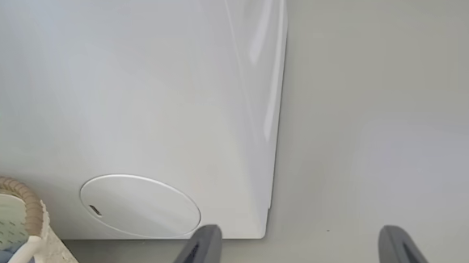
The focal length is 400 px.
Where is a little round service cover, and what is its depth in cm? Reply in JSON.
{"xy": [141, 206], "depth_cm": 34.0}
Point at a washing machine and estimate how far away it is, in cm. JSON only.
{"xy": [93, 45], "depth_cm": 21.3}
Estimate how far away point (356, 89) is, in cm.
52.8
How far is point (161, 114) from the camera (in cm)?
25.1
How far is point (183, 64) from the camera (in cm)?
22.0
